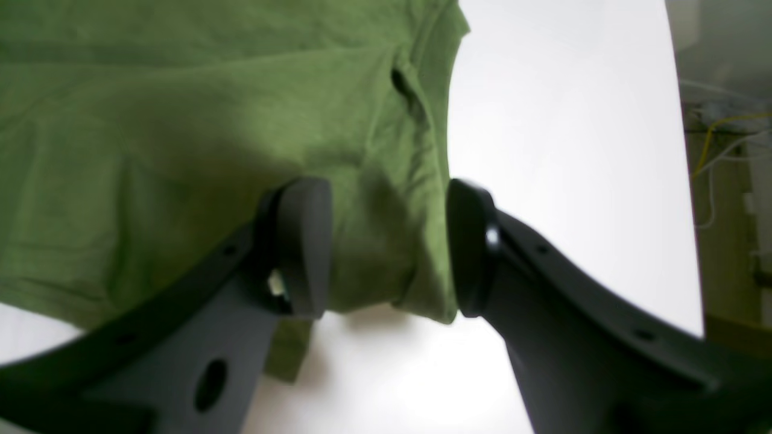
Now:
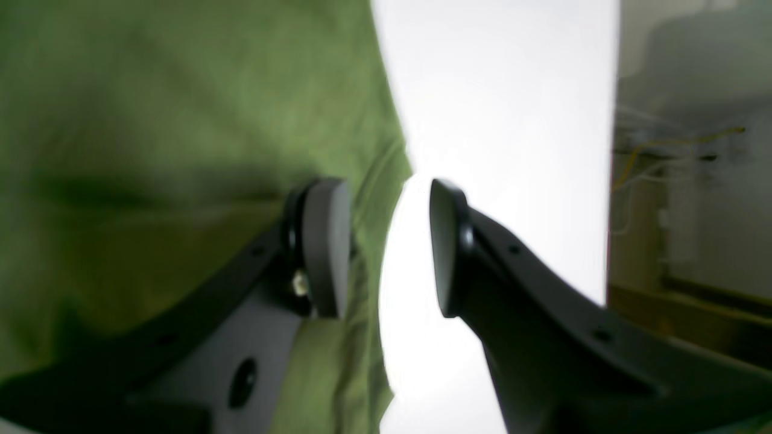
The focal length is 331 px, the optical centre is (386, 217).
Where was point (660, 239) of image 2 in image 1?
[750, 228]
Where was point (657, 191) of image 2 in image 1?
[739, 173]
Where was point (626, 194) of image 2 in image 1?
[701, 181]
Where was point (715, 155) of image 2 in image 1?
out of view
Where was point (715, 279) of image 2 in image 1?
out of view
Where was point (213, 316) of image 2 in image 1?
on the gripper
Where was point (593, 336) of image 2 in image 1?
on the gripper
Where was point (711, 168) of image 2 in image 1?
out of view
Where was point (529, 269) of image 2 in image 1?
on the gripper
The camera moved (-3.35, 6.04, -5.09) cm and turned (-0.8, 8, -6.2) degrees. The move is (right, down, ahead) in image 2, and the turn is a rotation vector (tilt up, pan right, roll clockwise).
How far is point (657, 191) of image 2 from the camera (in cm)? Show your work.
Same point in image 1: (739, 173)
Lens distortion: small
With the camera's turn undone = (739, 173) rotated by (0.8, -8, 6.2) degrees = (655, 205)
Parallax in y = 205 - 191 = 14 px
Pixels from centre = 205 - 217 = -12 px
Depth = (focal length × move down - pixels from centre × move ahead) / parallax = (331 × 6.04 - (-12) × (-5.09)) / 14 = (1999.24 - 61.08) / 14 = 1938.16 / 14 = 138.4 cm
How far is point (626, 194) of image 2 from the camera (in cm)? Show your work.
Same point in image 1: (701, 181)
Lens distortion: small
With the camera's turn undone = (701, 181) rotated by (0.8, -8, 6.2) degrees = (625, 209)
Parallax in y = 209 - 194 = 15 px
Pixels from centre = 209 - 217 = -8 px
Depth = (focal length × move down - pixels from centre × move ahead) / parallax = (331 × 6.04 - (-8) × (-5.09)) / 15 = (1999.24 - 40.72) / 15 = 1958.52 / 15 = 130.6 cm
